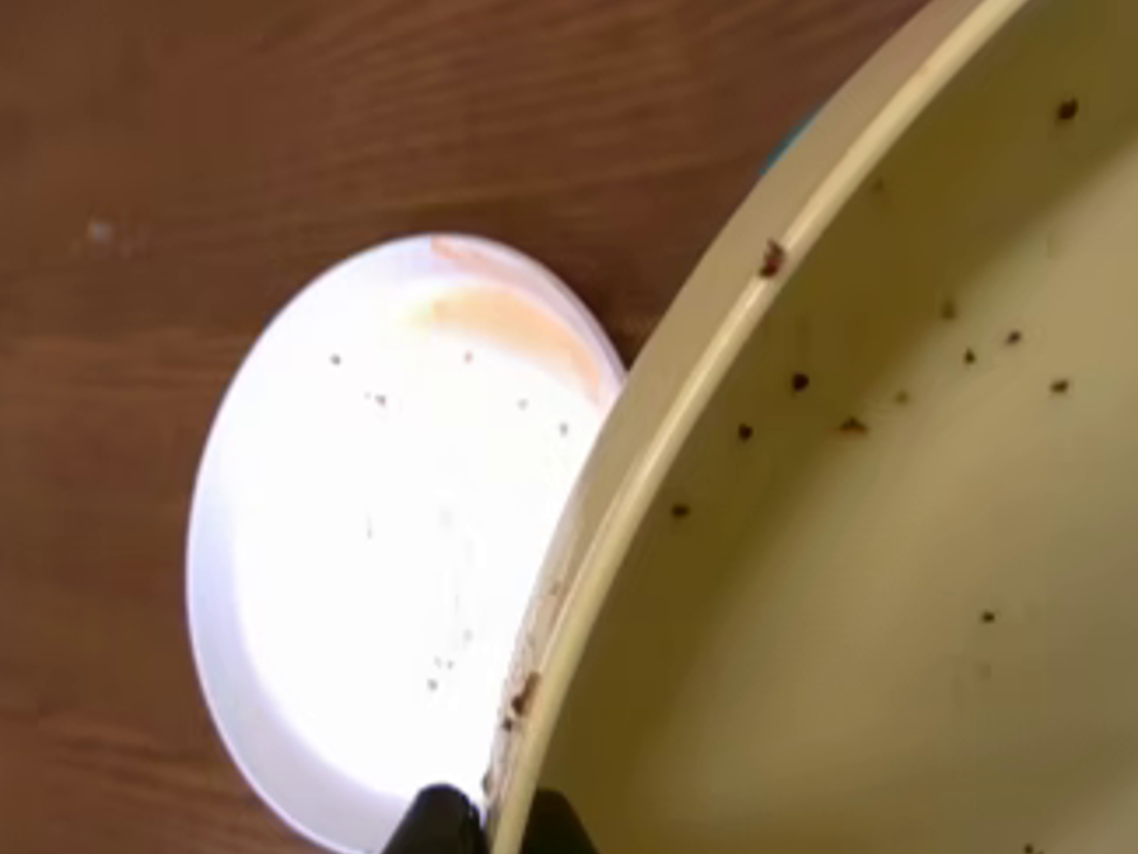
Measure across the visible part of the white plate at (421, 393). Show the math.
True size ≈ 19.0 cm
Opposite edges: (275, 810), (475, 239)
Size in the image = √((475 − 275)² + (810 − 239)²) = 605 px
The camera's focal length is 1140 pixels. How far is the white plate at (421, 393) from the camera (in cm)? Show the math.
Depth = focal length × true size ÷ size in the image = 1140 × 19.0 ÷ 605 = 35.8 cm
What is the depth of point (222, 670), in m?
0.39
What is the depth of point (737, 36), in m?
0.32
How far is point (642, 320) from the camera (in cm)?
32.6
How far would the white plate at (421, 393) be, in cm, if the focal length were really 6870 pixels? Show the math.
Depth = focal length × true size ÷ size in the image = 6870 × 19.0 ÷ 605 = 215.8 cm
